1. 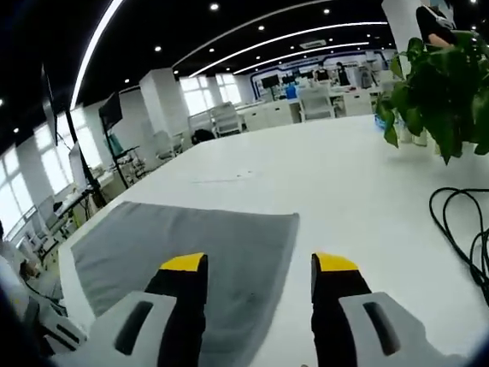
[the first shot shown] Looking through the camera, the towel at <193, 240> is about 0.319 m away.
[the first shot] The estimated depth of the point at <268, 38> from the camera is 3.875 m.
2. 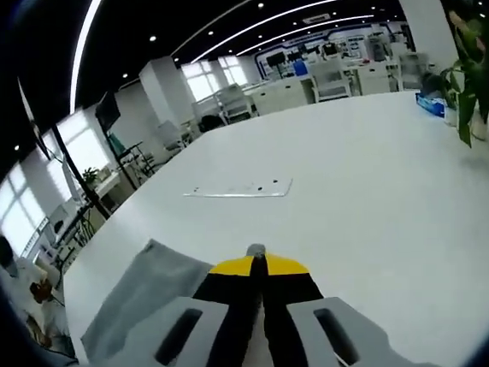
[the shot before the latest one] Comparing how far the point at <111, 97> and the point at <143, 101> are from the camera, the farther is the point at <143, 101>.
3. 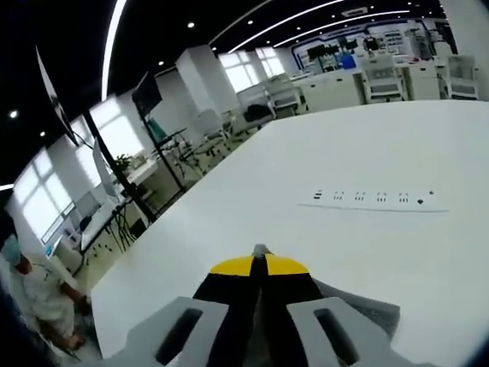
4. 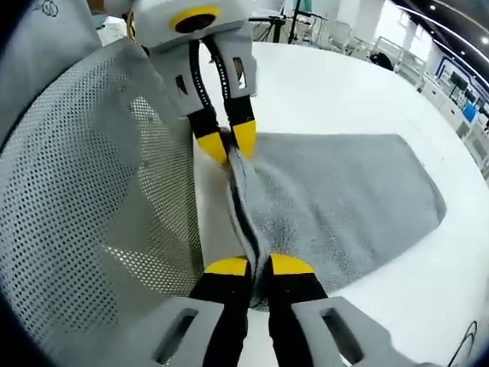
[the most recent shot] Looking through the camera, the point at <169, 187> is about 0.181 m away.
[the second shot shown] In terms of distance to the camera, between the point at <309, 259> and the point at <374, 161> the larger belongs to the point at <374, 161>.
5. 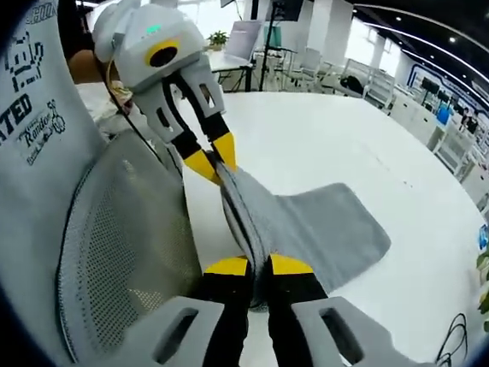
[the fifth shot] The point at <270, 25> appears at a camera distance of 1.352 m.
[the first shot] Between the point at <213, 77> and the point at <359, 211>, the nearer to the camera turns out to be the point at <359, 211>.
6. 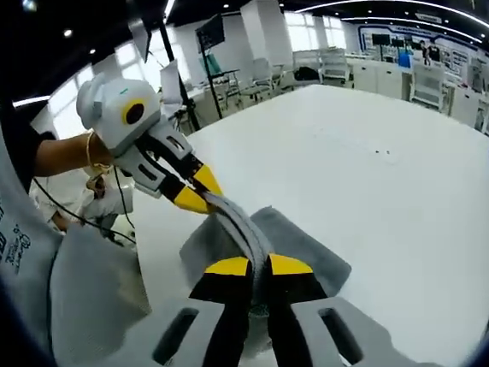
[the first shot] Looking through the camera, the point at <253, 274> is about 0.220 m away.
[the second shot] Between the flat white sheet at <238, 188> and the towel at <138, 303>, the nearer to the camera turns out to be the towel.
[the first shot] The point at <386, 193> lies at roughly 0.252 m from the camera.
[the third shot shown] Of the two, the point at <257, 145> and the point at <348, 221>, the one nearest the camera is the point at <348, 221>.
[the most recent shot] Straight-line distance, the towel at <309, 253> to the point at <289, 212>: 0.107 m.
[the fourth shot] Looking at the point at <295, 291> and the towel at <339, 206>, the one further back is the towel at <339, 206>.
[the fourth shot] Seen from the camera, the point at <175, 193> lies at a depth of 0.184 m.
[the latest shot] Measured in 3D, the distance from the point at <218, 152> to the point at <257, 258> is 0.504 m.
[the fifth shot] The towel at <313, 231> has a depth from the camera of 0.291 m.
